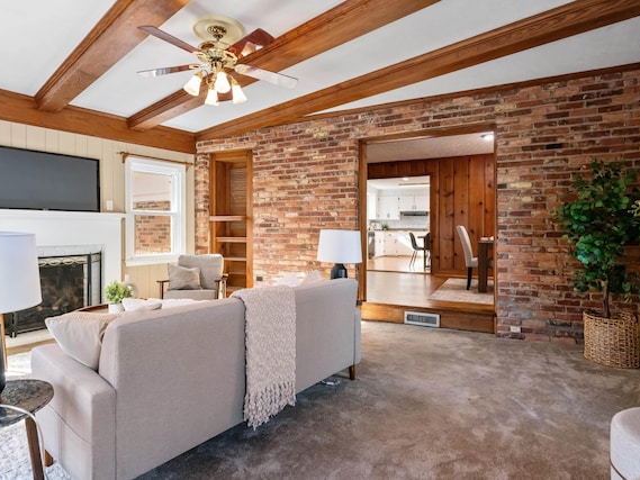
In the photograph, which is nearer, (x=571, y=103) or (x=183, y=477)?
(x=183, y=477)

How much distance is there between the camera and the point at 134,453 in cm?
167

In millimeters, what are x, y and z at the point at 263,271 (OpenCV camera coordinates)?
(-810, 452, 5751)

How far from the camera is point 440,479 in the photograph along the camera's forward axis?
186cm

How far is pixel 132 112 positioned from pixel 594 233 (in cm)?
508

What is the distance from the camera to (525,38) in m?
3.08

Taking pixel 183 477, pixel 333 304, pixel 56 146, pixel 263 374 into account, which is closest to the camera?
pixel 183 477

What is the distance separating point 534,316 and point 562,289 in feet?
1.23

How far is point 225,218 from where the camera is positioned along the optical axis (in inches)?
235

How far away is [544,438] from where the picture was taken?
222 cm

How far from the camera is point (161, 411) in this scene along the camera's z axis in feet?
5.80

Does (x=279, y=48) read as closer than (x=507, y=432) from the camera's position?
No

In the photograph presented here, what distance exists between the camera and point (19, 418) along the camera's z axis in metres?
1.38

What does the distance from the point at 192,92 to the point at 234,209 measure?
133 inches

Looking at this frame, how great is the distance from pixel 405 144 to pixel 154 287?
14.6 feet

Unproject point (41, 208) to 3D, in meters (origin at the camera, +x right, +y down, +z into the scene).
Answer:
(-2.98, -0.34, 4.25)

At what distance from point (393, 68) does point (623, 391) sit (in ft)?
10.6

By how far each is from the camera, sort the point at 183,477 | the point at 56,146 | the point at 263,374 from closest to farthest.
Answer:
the point at 183,477 < the point at 263,374 < the point at 56,146

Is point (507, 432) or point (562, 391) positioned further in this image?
point (562, 391)

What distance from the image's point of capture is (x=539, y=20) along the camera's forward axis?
2957 millimetres

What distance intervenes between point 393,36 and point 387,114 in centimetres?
160

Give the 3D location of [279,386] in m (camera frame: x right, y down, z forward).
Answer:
(-0.23, 0.84, 2.31)

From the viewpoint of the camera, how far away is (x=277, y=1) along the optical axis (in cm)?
264
